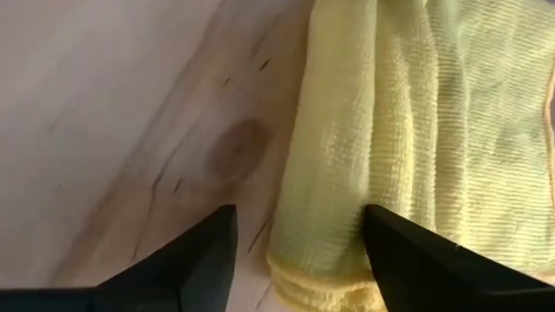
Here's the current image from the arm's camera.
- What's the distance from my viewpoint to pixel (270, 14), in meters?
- Approximately 0.120 m
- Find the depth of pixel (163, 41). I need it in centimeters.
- Approximately 10.3 cm
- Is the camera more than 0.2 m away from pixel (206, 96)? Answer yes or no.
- No
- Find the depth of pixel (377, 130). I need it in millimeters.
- Approximately 114 mm
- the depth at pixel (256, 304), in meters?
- Approximately 0.104 m
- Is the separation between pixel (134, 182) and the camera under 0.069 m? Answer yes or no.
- No
